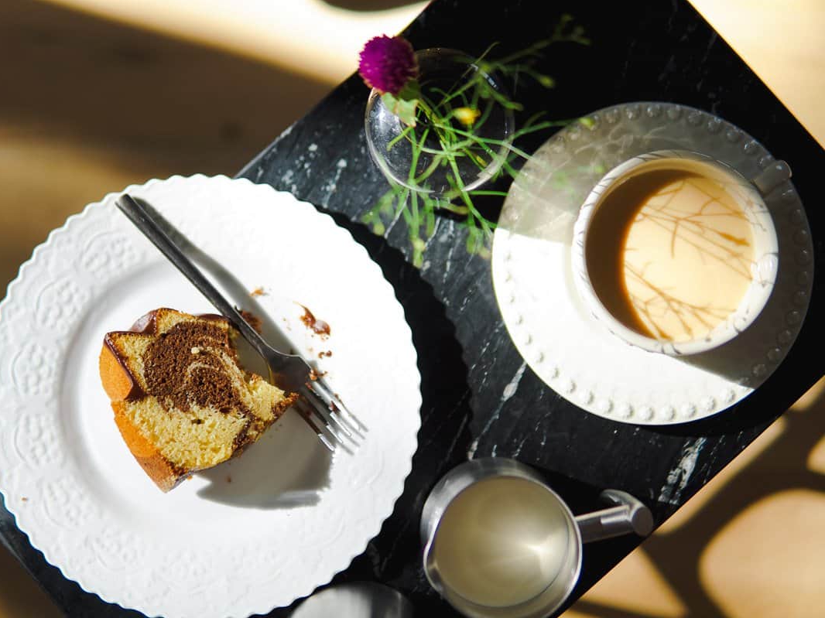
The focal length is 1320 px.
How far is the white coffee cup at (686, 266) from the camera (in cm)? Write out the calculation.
Edges: (571, 254), (778, 254)
True span: about 9.7 cm
Apparent span = 778 - 571 = 207 px
Depth = focal length * true span / apparent span = 1320 * 9.7 / 207 = 61.9 cm
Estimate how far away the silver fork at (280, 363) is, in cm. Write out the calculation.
Edges: (128, 193), (353, 449)
True span: about 17.3 cm
Apparent span = sqrt((353 - 128)^2 + (449 - 193)^2) = 341 px
Depth = focal length * true span / apparent span = 1320 * 17.3 / 341 = 67.0 cm
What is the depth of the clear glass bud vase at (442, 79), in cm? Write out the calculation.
Edges: (364, 122), (514, 122)
True span: about 7.5 cm
Apparent span = 514 - 364 = 150 px
Depth = focal length * true span / apparent span = 1320 * 7.5 / 150 = 66.0 cm
